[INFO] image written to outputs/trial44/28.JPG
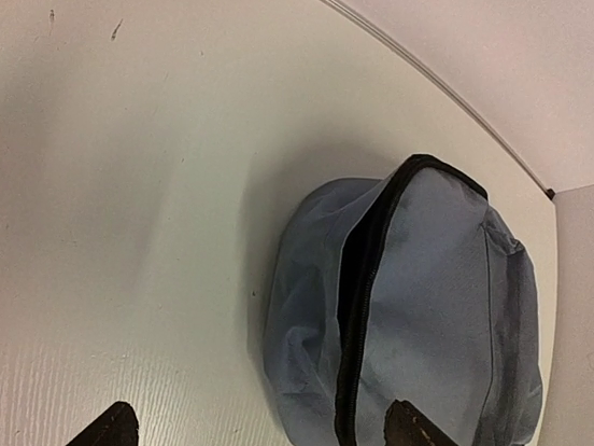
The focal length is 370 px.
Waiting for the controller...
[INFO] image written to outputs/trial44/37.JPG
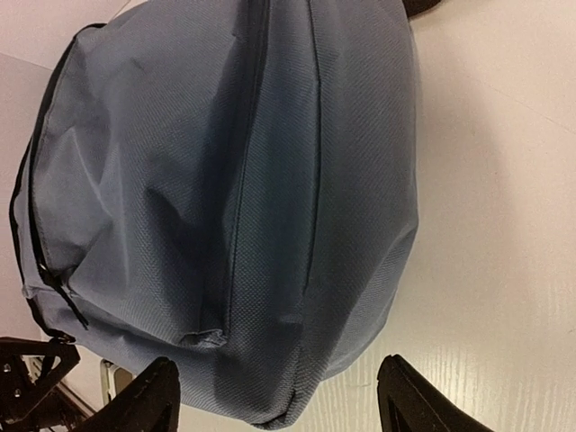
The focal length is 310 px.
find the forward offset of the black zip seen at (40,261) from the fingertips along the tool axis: Approximately 6.2 centimeters.
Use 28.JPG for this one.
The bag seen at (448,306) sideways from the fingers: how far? Should be 13.9 centimeters to the right.
